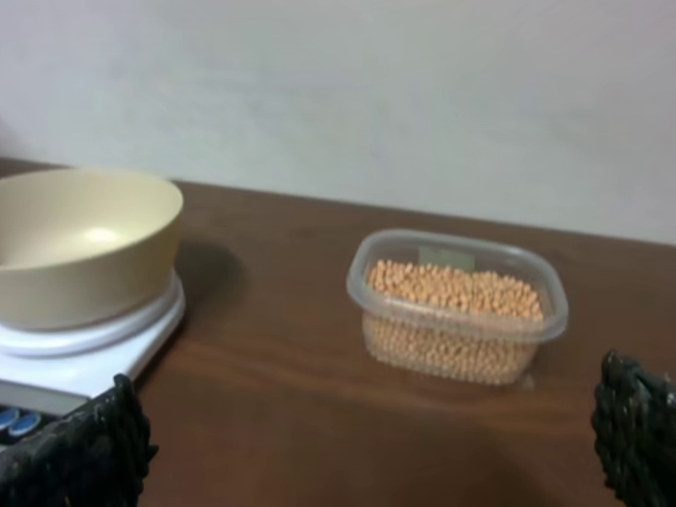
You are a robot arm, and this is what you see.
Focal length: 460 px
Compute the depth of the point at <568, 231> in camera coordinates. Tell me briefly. Maybe 59.5 cm.
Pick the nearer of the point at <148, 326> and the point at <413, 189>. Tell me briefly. Looks like the point at <148, 326>.
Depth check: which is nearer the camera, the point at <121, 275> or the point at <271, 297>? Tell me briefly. the point at <121, 275>
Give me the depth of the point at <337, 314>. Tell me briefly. About 41.3 cm from the camera.
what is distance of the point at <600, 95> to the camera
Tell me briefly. It's about 51.6 cm away.
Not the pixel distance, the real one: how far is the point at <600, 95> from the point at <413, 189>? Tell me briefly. Around 24.6 cm.
